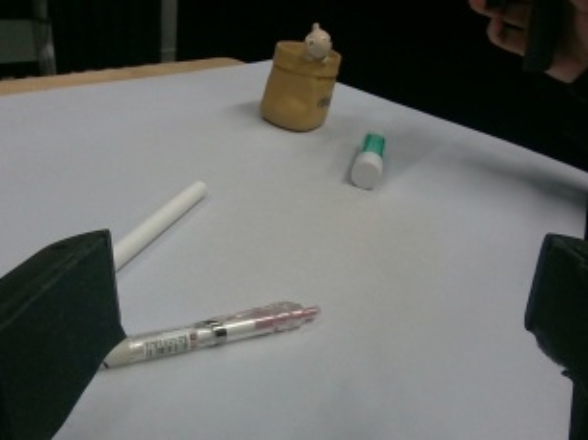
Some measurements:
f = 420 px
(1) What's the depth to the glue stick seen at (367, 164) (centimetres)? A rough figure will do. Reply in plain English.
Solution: The glue stick seen at (367, 164) is at a depth of 36 centimetres.
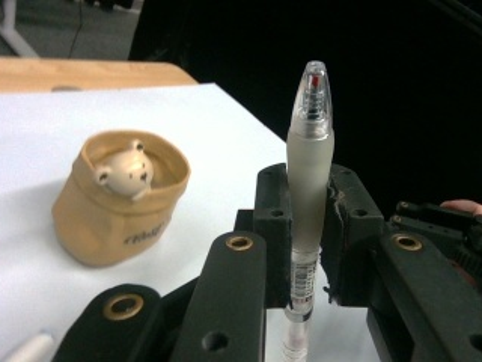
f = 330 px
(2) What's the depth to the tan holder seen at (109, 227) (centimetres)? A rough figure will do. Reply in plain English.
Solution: The tan holder seen at (109, 227) is at a depth of 22 centimetres.
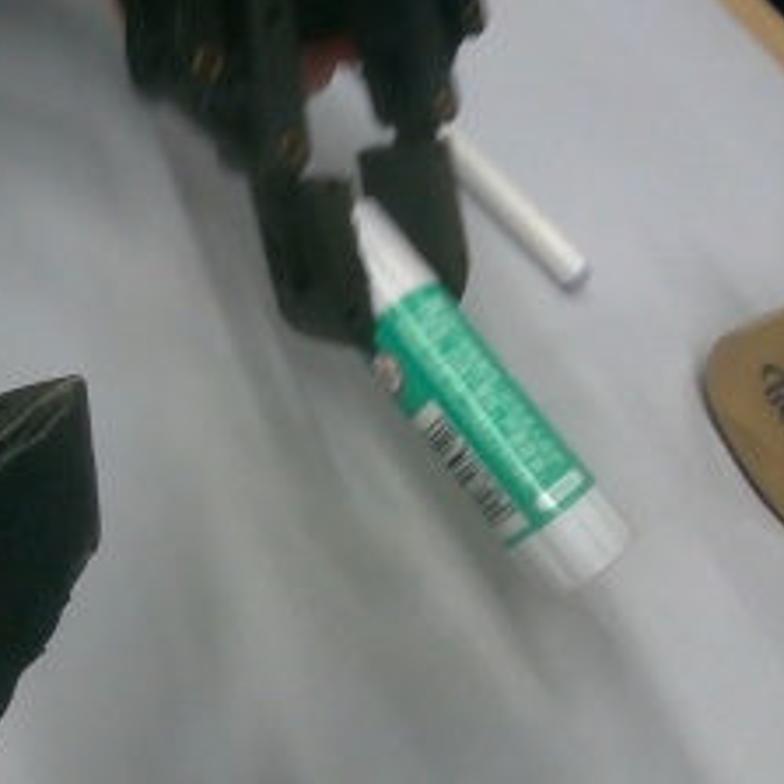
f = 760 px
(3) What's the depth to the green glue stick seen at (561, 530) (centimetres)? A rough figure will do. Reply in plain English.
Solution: The green glue stick seen at (561, 530) is at a depth of 15 centimetres.
